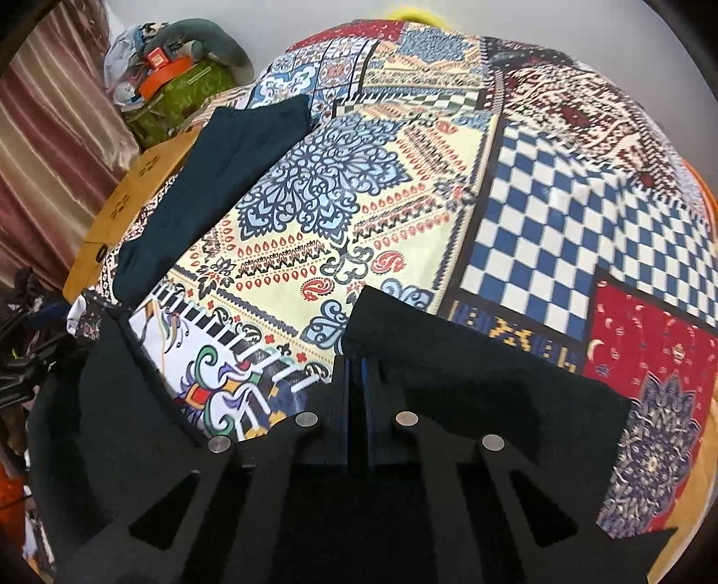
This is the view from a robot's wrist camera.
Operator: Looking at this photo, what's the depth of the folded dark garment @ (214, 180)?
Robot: about 283mm
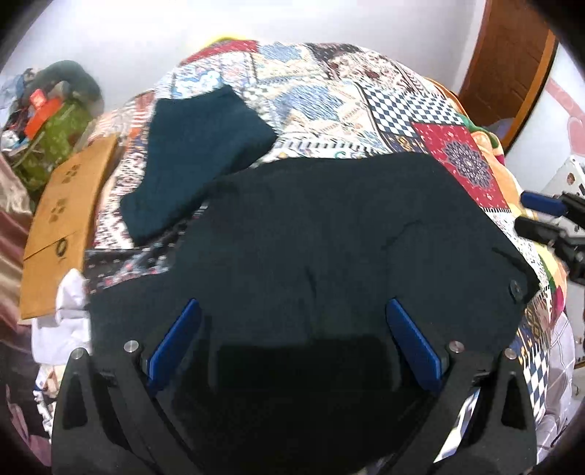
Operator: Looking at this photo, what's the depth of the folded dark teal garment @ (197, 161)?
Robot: about 284mm
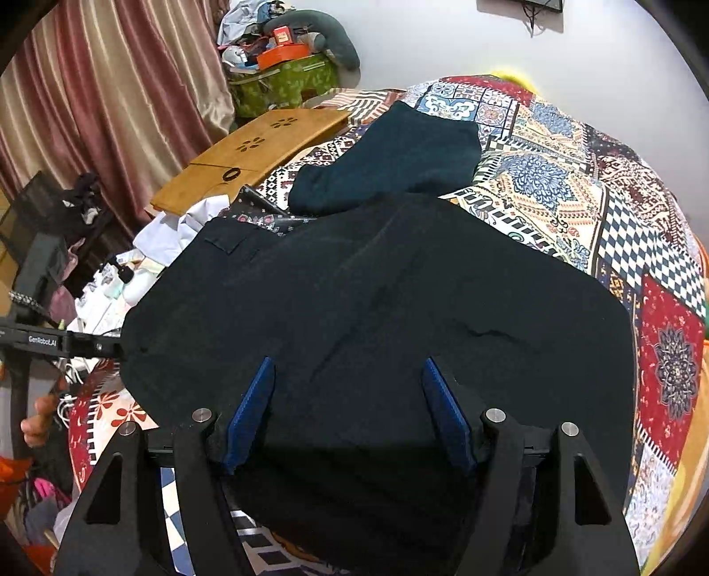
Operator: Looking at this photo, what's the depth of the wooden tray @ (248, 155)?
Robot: about 555mm
